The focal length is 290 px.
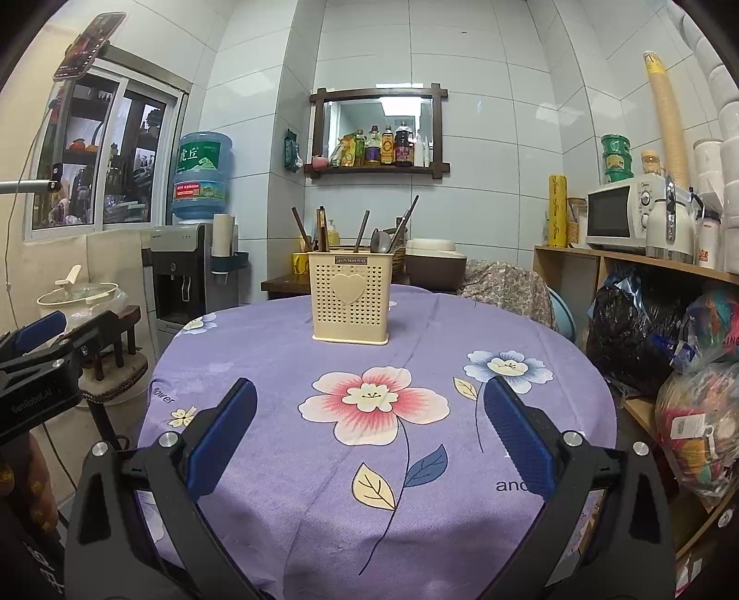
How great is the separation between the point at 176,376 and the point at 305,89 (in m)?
1.620

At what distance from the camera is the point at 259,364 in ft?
1.259

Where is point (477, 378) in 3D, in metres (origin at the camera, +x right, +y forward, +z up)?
(0.148, 0.362, -0.111)

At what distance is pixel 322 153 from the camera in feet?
4.706

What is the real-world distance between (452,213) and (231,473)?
145.8 cm

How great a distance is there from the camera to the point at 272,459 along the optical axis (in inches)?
8.09

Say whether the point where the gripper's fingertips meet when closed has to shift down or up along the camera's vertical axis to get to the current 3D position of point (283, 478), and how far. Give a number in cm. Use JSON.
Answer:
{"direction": "down", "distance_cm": 10.7}

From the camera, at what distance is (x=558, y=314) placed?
1.064m

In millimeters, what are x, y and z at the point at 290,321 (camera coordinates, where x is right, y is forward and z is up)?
(-171, 595, -51)

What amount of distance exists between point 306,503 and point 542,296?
3.542 ft

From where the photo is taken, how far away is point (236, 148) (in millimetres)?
1109

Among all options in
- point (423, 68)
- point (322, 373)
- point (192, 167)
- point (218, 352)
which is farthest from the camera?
point (423, 68)

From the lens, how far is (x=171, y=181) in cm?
103.7

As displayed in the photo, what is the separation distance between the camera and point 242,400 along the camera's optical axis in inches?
3.69

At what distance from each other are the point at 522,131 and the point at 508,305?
1047 mm

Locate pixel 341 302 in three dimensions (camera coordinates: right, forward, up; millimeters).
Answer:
(-49, 474, -8)

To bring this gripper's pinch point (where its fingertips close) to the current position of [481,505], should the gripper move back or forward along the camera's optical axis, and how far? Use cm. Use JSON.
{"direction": "forward", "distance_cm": 2.6}

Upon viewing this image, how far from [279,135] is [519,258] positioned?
137.4 centimetres

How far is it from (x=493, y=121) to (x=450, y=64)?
0.450 metres

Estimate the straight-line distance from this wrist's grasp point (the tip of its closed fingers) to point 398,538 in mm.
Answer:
122

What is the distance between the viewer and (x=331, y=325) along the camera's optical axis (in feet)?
1.596

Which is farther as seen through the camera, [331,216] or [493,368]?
[331,216]

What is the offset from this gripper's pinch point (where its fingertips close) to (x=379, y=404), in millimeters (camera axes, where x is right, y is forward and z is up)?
(10, 174, -83)

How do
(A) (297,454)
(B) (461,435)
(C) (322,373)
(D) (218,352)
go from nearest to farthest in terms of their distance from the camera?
1. (A) (297,454)
2. (B) (461,435)
3. (C) (322,373)
4. (D) (218,352)

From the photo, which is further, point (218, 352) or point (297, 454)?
point (218, 352)

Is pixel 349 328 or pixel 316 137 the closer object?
pixel 349 328

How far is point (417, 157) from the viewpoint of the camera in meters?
1.293
